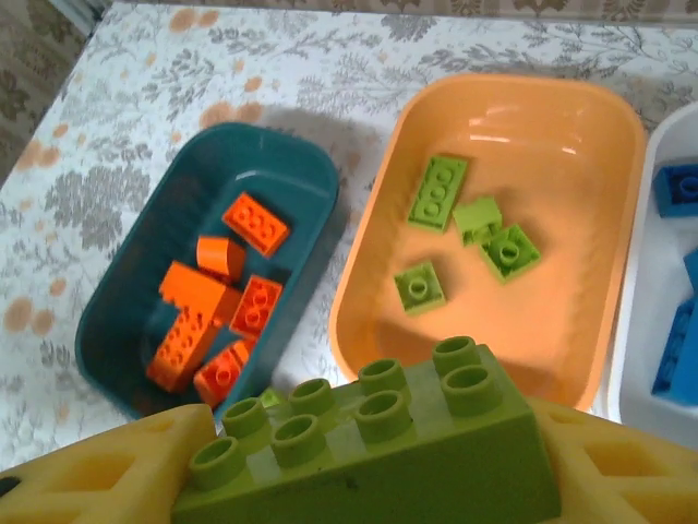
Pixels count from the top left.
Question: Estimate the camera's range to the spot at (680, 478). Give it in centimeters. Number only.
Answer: 6.1

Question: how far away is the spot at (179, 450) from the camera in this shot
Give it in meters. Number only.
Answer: 0.077

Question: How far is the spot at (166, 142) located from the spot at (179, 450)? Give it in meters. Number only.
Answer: 0.472

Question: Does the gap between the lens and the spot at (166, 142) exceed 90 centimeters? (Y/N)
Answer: N

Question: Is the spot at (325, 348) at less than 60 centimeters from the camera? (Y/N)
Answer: Y

